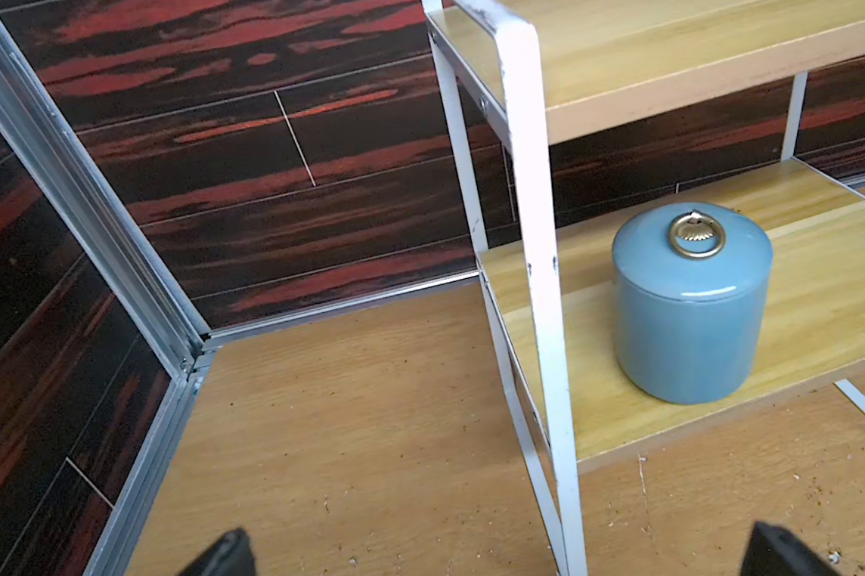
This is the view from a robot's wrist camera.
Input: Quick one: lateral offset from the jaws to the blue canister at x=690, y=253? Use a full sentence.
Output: The sideways correction needed to align the end effector with the blue canister is 88 mm right.
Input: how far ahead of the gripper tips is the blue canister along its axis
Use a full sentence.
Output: Counting only the direction the gripper points, the blue canister is ahead of the jaw tips by 143 mm.
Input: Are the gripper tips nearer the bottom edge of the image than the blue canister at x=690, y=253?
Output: Yes.
